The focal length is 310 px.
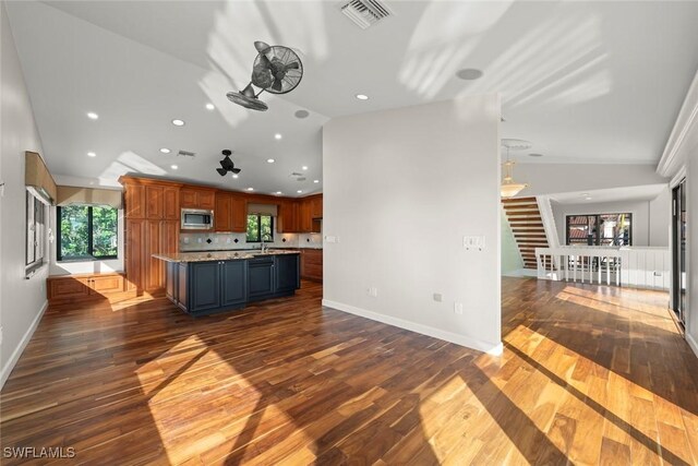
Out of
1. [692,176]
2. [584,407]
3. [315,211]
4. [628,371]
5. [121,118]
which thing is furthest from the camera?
[315,211]

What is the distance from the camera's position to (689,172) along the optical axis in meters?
3.60

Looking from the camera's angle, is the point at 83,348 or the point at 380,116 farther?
the point at 380,116

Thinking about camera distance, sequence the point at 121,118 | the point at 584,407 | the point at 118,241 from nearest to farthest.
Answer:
1. the point at 584,407
2. the point at 121,118
3. the point at 118,241

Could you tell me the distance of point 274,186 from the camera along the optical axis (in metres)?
8.21

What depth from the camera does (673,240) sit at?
4.73m

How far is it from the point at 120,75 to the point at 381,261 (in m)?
3.90

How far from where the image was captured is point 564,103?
3.38m

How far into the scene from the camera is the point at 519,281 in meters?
8.28

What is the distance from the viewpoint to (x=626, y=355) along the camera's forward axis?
3.32 metres

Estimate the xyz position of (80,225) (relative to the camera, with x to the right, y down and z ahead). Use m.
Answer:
(-5.56, -0.16, 6.43)

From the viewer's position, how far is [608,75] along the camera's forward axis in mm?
2709

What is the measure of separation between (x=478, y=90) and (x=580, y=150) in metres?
3.36

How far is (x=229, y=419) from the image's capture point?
7.02 ft

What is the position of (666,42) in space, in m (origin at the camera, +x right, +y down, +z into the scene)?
(2.22, -1.33, 2.17)

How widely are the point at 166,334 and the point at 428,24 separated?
4.36 meters

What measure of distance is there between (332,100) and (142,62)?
2.15 m

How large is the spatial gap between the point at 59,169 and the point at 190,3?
18.6 feet

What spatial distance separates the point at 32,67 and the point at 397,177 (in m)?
4.26

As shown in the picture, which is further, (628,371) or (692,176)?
(692,176)

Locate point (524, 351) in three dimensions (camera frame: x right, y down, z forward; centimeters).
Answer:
(192, 130, 340)

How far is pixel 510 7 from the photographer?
2064 mm

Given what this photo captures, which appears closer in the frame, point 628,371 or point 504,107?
point 628,371
